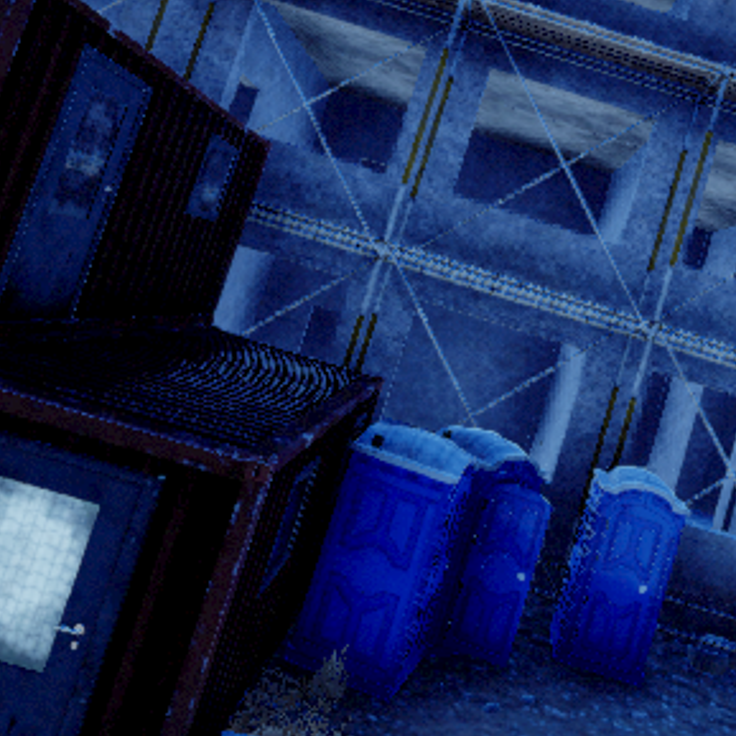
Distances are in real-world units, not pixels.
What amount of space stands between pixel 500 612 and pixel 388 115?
14.7 metres

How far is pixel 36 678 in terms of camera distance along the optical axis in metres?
5.80

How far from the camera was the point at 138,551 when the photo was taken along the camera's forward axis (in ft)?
18.5

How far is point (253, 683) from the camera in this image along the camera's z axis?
8.40 meters

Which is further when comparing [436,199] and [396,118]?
[396,118]

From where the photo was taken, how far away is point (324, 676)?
8.69 metres

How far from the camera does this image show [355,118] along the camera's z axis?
829 inches

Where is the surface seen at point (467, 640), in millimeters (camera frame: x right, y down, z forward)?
(1227, 3023, 9833)

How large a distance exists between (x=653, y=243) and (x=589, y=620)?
5.87 meters

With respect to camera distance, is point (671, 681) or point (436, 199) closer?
point (671, 681)

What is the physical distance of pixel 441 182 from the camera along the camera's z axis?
13.0 metres

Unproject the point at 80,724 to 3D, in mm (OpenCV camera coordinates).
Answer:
(-1634, 2071, 5775)

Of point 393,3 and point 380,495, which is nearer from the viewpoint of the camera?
point 380,495

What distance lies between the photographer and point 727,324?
41.2 feet

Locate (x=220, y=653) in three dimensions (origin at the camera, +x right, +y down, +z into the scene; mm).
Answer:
(-879, 1798, 6002)

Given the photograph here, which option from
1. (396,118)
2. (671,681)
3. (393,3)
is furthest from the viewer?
(396,118)

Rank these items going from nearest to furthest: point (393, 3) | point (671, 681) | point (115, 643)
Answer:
1. point (115, 643)
2. point (671, 681)
3. point (393, 3)

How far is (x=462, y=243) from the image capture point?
1307 cm

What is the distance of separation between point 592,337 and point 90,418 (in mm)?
9042

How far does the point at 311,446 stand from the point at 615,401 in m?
7.14

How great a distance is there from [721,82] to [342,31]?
304 inches

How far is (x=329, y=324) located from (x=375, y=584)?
17388 millimetres

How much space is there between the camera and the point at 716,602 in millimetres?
12964
